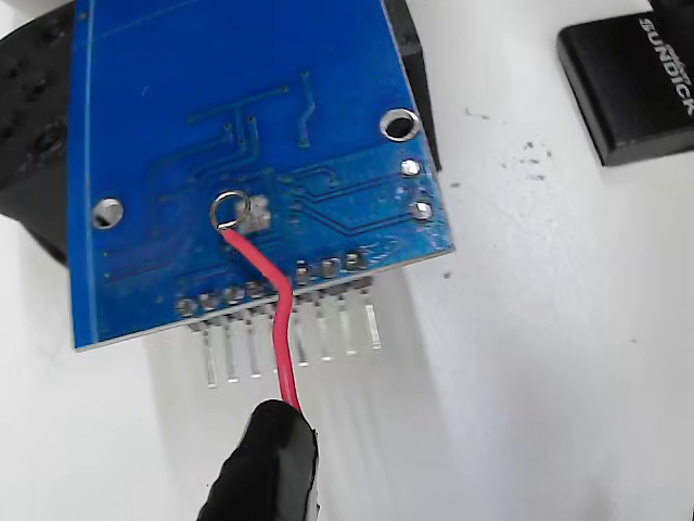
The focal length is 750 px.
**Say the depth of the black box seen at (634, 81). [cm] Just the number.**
23.2

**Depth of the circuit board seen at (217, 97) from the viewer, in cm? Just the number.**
17.8

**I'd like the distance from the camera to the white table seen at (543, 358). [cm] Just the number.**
21.6

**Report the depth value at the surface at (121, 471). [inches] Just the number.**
8.8

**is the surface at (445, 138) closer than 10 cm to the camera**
No

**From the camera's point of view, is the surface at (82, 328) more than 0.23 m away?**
No

